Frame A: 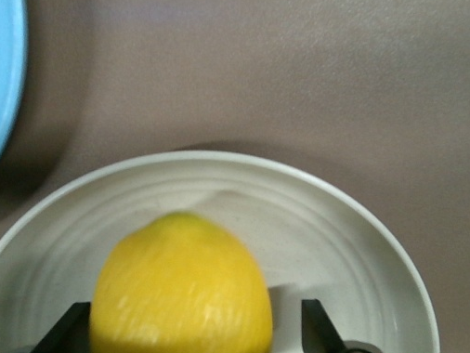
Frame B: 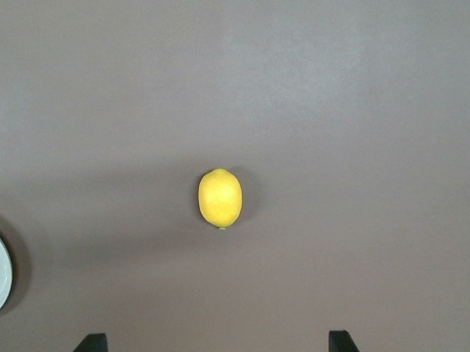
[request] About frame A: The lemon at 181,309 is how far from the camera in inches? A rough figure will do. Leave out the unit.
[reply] 5
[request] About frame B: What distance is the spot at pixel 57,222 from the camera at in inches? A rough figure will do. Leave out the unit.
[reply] 23
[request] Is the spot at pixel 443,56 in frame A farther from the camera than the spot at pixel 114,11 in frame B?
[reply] nope
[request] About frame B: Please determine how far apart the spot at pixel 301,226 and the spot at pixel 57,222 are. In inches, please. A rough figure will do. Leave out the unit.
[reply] 15
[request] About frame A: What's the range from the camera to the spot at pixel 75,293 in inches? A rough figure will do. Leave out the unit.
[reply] 7
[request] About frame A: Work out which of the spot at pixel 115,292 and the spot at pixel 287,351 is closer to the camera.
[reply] spot at pixel 115,292
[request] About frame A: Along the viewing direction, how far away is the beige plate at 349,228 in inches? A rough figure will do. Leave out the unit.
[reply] 7
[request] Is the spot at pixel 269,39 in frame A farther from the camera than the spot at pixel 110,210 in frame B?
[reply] nope
